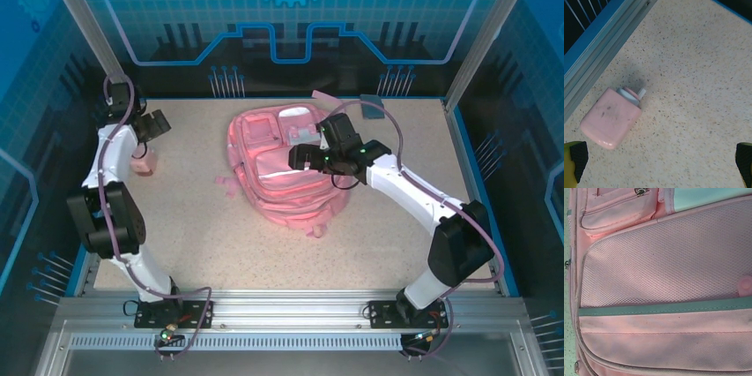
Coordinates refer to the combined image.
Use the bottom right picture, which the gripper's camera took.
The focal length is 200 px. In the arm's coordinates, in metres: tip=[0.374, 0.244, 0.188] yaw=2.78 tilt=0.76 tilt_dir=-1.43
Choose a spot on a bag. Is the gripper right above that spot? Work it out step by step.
Bag: pixel (691, 285)
Going straight down, the gripper lands at: (696, 345)
Offset right in the picture ≈ -0.004 m
Offset up in the picture ≈ 0.051 m
Picture right, in the arm's axes = (cos(yaw), sin(yaw)) = (cos(2.78), sin(2.78)) = (-0.935, 0.354)
Picture up, in the arm's axes = (-sin(yaw), cos(yaw)) = (-0.354, -0.935)
Move = offset right × picture right + offset up × picture up = -0.004 × (-0.935, 0.354) + 0.051 × (-0.354, -0.935) = (-0.014, -0.049) m
Goal = tip + move = (0.374, 0.244) + (-0.014, -0.049) = (0.360, 0.195) m
Distance to move = √((-0.014)² + (-0.049)²) = 0.051 m
Lined up (within 0.02 m)? 0.051 ≥ 0.02, so no
